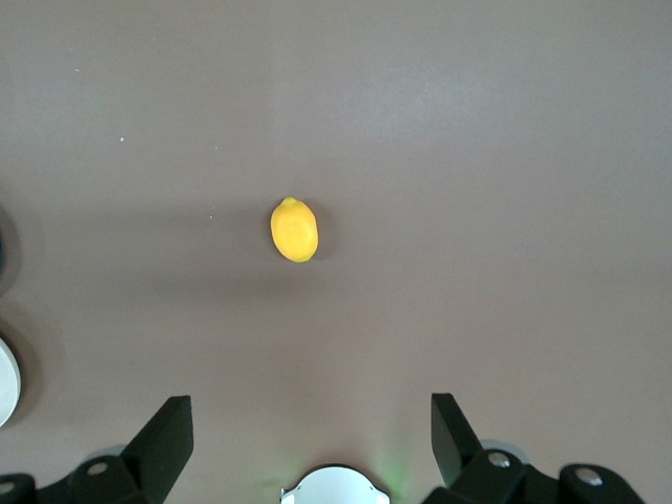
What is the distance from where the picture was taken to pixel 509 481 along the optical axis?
0.095m

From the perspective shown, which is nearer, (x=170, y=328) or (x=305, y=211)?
(x=305, y=211)

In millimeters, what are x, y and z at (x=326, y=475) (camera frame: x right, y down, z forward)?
(-21, 373, 680)

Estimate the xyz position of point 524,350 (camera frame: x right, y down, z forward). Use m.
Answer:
(0.292, 0.152, 0.636)

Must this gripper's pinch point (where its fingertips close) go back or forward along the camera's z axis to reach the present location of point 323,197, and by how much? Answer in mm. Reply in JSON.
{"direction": "forward", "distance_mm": 415}

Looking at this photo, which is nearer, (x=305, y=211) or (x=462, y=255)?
(x=305, y=211)

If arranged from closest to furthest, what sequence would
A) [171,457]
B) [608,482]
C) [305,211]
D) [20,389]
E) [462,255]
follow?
[608,482], [171,457], [305,211], [462,255], [20,389]

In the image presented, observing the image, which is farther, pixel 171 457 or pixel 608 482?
pixel 171 457

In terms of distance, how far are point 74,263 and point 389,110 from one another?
1.689 feet

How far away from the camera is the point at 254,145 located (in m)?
0.561

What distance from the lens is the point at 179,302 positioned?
0.623 m

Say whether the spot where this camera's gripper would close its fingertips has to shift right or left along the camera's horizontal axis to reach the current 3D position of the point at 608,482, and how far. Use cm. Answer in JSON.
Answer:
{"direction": "right", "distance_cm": 7.2}

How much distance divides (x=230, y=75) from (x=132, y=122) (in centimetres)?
15.1

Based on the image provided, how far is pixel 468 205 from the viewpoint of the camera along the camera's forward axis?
1.899 ft

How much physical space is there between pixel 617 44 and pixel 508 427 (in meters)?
0.588

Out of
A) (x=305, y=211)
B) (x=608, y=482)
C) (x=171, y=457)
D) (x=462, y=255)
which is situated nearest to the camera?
(x=608, y=482)

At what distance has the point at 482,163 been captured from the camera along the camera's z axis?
56.3 cm

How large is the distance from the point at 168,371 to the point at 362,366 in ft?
1.029

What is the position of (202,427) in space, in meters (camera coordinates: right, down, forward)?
(-0.230, 0.294, 0.680)

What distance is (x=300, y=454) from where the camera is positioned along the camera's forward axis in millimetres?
692

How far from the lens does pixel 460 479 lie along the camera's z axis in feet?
0.327

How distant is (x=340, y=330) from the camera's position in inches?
24.86

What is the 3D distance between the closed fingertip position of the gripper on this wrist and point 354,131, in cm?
45.3

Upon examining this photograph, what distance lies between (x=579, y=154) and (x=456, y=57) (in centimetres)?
21.8

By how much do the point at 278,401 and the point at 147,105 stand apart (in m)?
0.487

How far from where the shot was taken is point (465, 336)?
2.072ft

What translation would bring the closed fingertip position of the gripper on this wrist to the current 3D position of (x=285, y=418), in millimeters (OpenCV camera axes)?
(-78, 214, 510)
